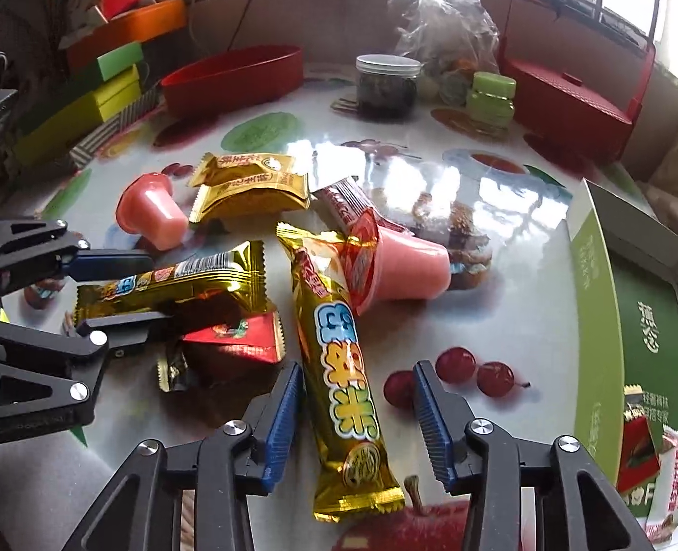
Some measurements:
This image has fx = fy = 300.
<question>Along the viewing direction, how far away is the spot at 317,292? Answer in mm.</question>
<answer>117 mm</answer>
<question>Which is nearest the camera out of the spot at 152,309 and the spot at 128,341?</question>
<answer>the spot at 128,341</answer>
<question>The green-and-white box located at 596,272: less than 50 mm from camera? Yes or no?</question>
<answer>no</answer>
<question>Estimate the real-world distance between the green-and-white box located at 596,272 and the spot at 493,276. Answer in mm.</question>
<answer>64 mm</answer>
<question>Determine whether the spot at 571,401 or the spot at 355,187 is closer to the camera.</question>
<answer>the spot at 571,401</answer>
